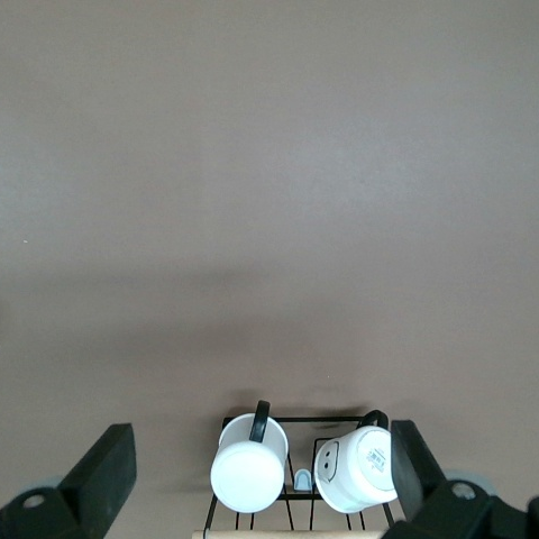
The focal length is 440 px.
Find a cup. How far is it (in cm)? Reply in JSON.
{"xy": [248, 465], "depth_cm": 50.2}
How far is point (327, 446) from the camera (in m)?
0.59
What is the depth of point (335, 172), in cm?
60.4
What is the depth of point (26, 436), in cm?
65.9
